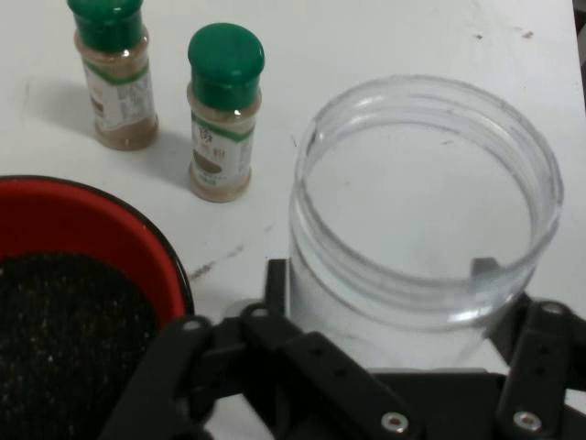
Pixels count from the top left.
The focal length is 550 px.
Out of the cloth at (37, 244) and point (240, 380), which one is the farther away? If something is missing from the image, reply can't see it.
can't see it
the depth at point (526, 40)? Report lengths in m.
~0.47 m
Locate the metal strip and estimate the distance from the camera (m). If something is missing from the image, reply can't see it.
can't see it
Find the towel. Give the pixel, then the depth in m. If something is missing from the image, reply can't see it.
can't see it
